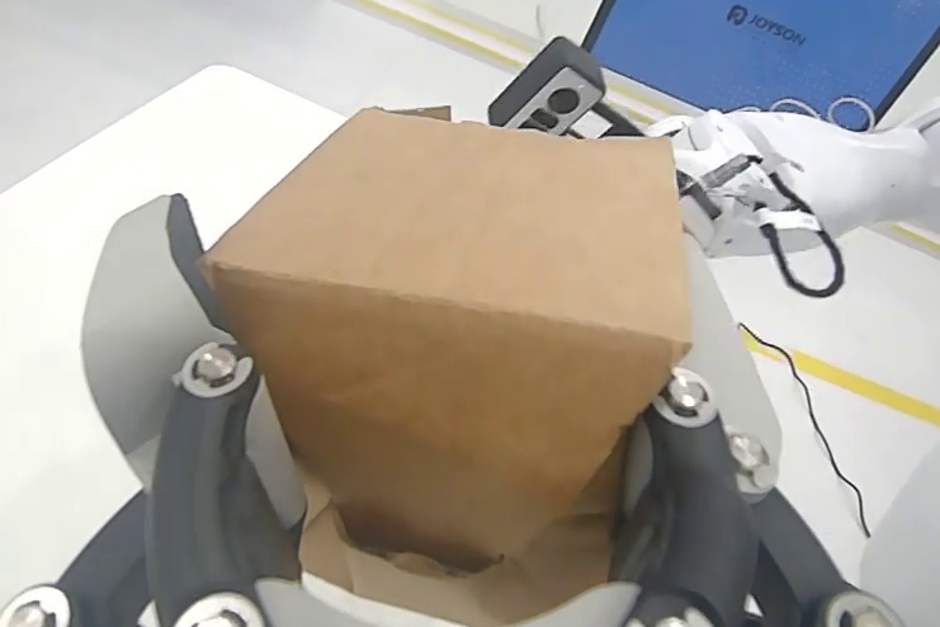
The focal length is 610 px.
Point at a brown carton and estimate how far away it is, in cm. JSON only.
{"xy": [461, 314], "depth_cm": 9.0}
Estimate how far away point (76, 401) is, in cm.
38.2
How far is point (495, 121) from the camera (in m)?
0.356
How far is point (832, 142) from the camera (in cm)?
44.6
